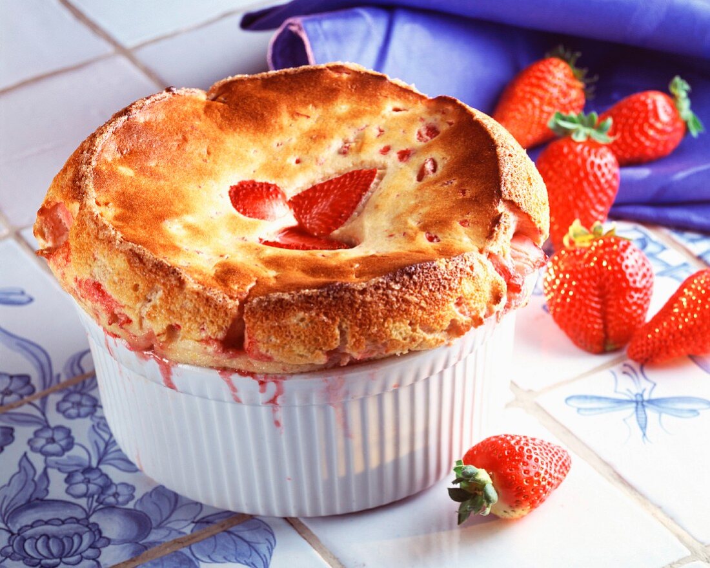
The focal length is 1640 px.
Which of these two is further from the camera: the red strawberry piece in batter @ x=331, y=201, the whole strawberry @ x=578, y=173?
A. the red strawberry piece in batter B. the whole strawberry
B
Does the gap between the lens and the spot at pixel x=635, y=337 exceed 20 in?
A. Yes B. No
A
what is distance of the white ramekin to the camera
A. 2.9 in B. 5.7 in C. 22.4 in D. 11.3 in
C
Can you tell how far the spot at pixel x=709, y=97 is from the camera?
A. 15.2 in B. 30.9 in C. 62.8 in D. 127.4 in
B
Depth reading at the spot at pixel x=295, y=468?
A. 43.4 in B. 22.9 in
B
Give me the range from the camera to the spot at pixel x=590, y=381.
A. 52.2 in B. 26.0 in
B
